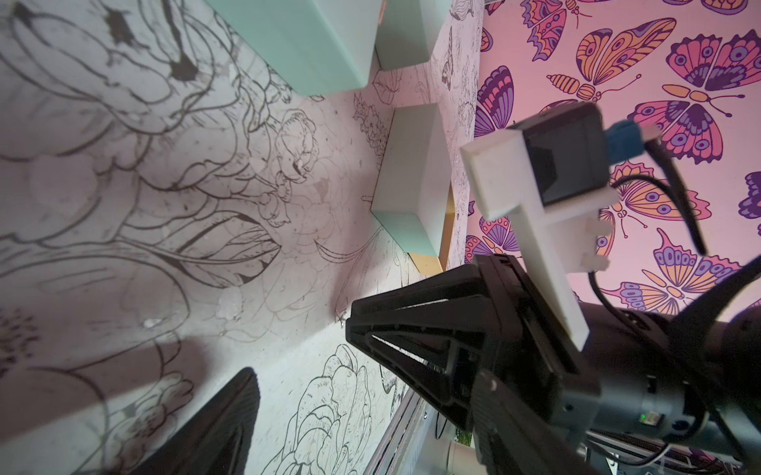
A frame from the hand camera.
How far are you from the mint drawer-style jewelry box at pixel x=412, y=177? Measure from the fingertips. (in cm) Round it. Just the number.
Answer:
14
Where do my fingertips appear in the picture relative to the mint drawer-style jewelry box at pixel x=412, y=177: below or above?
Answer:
below
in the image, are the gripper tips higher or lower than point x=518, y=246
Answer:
lower
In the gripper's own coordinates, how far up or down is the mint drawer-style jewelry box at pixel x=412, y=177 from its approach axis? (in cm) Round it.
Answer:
up by 3
